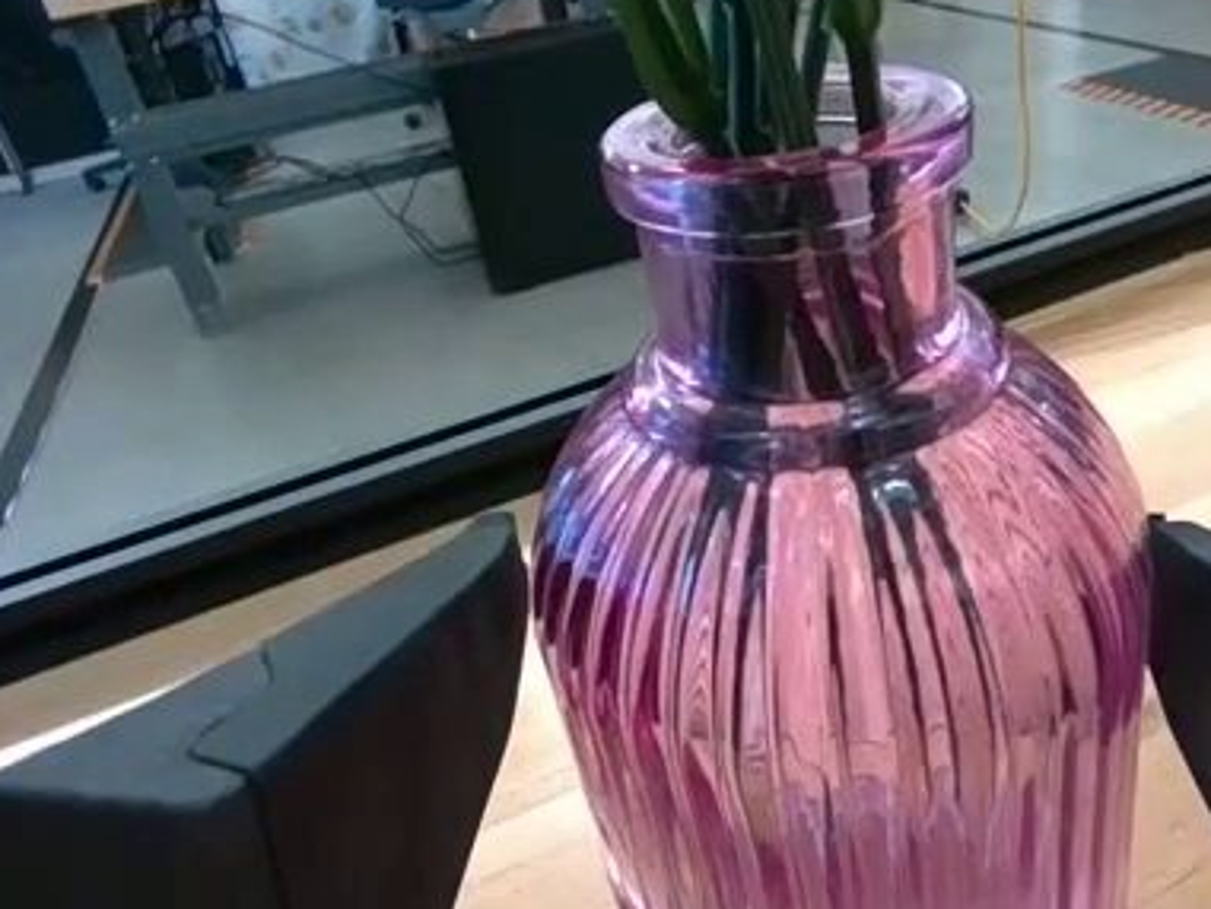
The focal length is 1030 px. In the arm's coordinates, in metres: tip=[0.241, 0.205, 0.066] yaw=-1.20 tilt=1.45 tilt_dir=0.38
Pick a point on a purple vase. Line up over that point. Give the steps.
Purple vase: at (843, 573)
Going straight down, the gripper lands at: (838, 561)
Gap right in the image: about 0.000 m
Gap up in the image: about -0.019 m
Image right, in the arm's axes = (cos(yaw), sin(yaw)) = (cos(-1.20), sin(-1.20)) = (0.362, -0.932)
Image up, in the arm's axes = (-sin(yaw), cos(yaw)) = (0.932, 0.362)
Move = gap right * image right + gap up * image up = 0.000 * (0.362, -0.932) + (-0.019) * (0.932, 0.362) = (-0.018, -0.007) m
Target = tip + move = (0.241, 0.205) + (-0.018, -0.007) = (0.223, 0.198) m
Distance to move = sqrt((-0.018)^2 + (-0.007)^2) = 0.019 m
Lined up to begin with (within 0.02 m)? 0.019 < 0.02, so yes
